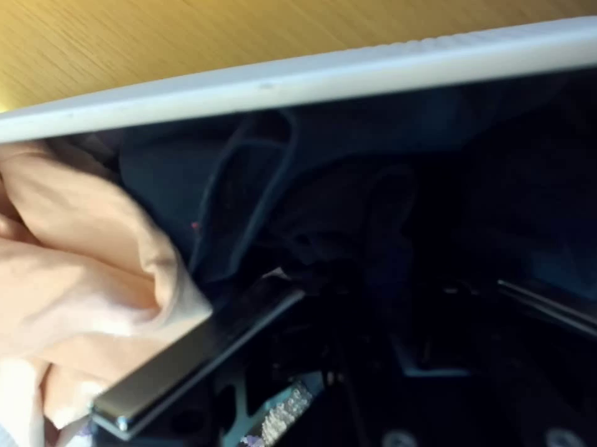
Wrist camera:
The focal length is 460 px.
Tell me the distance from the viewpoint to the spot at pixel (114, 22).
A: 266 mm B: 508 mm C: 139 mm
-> A
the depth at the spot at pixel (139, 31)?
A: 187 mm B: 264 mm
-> B
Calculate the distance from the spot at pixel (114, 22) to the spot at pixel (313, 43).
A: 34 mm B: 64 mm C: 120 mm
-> C
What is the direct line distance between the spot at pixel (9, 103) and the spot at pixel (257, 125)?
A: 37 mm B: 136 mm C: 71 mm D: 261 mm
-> D
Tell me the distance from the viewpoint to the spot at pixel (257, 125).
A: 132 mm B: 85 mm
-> A
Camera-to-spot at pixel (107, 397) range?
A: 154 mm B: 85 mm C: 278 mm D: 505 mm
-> B
